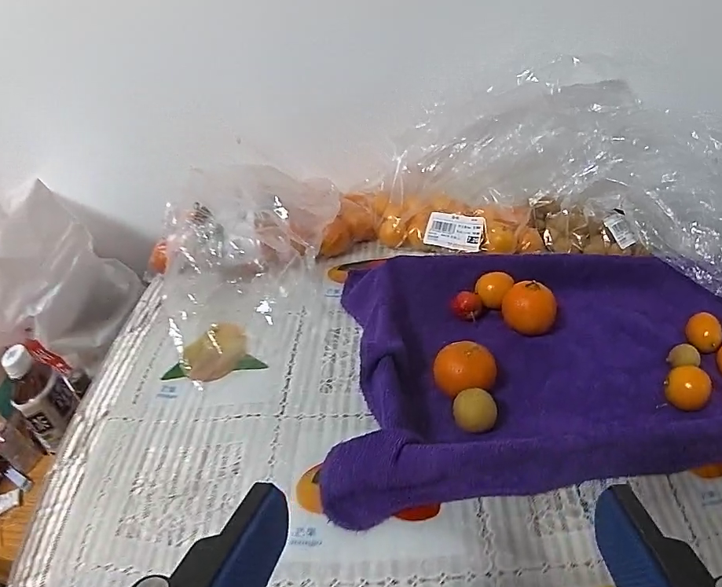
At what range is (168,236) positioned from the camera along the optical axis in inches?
17.27

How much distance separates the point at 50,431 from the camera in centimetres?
40.1

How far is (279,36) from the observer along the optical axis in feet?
1.558

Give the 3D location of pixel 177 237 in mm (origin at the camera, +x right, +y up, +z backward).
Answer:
(-168, 54, -421)

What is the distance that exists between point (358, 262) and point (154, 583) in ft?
1.399

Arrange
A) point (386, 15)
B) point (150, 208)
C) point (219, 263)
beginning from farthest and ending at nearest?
point (150, 208), point (386, 15), point (219, 263)

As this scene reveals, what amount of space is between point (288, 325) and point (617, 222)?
1.108ft

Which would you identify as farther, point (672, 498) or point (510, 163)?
point (510, 163)

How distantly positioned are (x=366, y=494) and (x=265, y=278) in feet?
0.766

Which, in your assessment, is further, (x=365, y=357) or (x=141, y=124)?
(x=141, y=124)

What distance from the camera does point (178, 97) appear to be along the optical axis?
516 millimetres

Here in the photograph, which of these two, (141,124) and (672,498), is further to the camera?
(141,124)

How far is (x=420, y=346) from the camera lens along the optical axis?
361 mm

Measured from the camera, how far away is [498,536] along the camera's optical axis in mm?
228

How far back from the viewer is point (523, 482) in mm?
245

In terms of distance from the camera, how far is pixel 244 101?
20.48 inches

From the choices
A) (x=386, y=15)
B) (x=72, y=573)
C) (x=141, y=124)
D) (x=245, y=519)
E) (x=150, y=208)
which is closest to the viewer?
(x=245, y=519)

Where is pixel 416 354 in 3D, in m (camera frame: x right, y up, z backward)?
(0.041, -0.044, -0.351)

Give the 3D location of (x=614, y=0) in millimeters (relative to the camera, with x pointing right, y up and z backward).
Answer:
(258, 342, -413)

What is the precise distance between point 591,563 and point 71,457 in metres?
0.358

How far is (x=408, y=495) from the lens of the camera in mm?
244

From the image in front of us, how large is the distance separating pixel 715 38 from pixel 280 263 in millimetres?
566

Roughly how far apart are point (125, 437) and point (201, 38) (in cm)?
41.9
